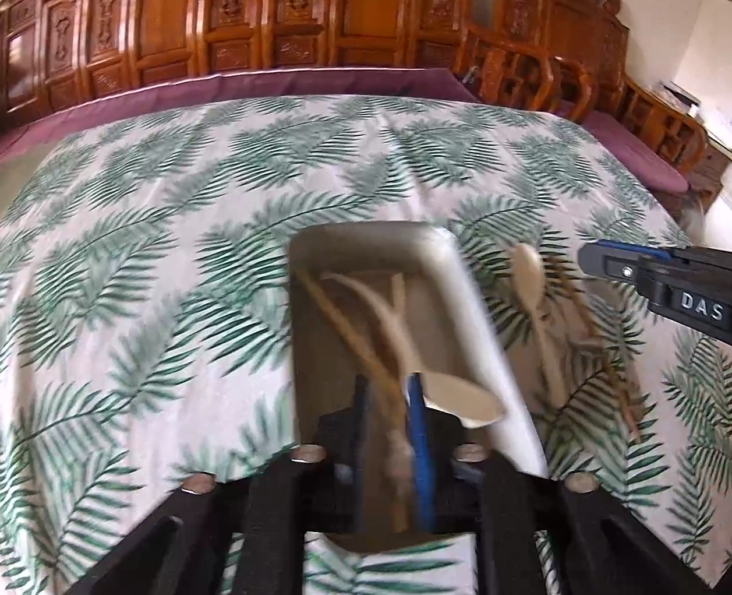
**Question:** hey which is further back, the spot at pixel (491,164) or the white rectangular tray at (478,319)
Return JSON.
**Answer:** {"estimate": "spot at pixel (491,164)"}

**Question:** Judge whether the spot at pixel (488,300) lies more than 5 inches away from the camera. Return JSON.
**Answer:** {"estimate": true}

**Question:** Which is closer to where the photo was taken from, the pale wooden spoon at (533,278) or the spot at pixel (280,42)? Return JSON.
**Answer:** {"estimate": "pale wooden spoon at (533,278)"}

